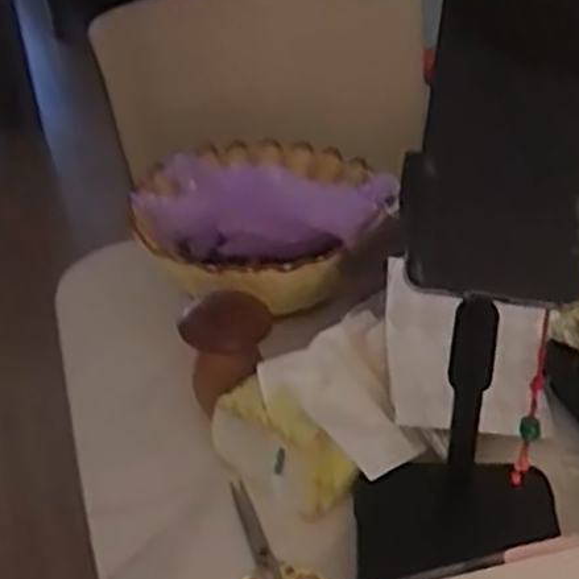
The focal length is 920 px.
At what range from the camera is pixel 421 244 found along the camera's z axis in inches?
15.28

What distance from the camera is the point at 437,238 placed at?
1.281ft

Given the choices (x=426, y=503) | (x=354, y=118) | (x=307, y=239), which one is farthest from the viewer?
(x=354, y=118)

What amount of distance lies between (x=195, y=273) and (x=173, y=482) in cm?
16.6

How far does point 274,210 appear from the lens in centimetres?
72.0

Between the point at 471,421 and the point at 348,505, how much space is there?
4.06 inches

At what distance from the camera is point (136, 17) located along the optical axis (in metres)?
1.211

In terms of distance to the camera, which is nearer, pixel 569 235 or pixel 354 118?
pixel 569 235

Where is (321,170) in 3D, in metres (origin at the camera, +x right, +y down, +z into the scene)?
(0.028, -0.101, 0.798)

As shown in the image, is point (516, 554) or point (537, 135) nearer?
point (537, 135)

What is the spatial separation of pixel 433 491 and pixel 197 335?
0.605 ft

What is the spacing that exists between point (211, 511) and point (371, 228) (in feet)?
0.820

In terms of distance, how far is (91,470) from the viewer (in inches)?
24.41

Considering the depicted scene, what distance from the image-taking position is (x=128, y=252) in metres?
0.795

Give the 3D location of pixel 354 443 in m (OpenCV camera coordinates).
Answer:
(0.039, 0.092, 0.548)

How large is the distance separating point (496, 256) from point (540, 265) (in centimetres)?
1.8

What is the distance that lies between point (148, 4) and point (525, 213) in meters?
0.920

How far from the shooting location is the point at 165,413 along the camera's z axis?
0.642m

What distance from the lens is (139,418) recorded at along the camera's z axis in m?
0.642

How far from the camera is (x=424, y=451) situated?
0.587 meters

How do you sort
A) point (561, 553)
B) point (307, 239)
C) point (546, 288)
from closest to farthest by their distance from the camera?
point (546, 288), point (561, 553), point (307, 239)

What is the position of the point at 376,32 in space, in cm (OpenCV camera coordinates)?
(12.8, -37.4, 137.4)
